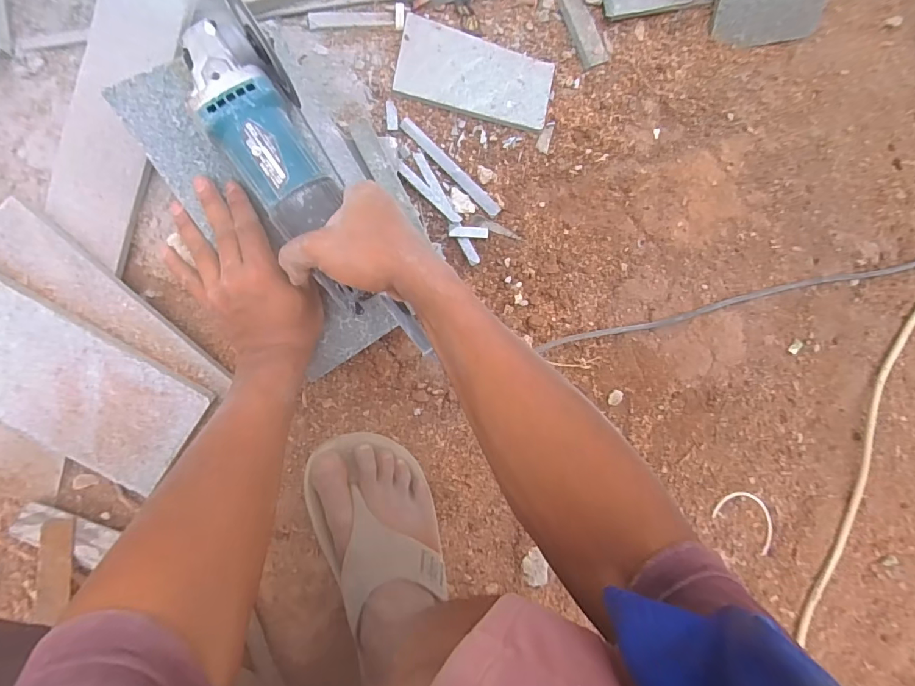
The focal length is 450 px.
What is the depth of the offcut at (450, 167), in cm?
52.0
